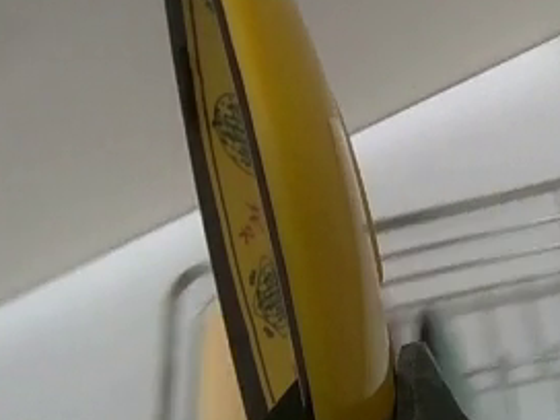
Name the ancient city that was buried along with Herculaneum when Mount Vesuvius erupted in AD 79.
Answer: The city was Pompeii.
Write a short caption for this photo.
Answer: Yellow patterned dish held near a rack
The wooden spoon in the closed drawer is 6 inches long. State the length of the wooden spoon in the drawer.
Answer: The wooden spoon is 6 inches long.
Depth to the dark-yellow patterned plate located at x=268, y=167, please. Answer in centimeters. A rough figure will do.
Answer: I'd say 10 centimeters.
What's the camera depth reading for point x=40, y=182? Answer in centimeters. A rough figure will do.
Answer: About 69 centimeters.
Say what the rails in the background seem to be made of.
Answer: Metal, perhaps coated wire
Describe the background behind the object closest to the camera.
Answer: There is a blurry rack of rails with plain pale surfaces around it.
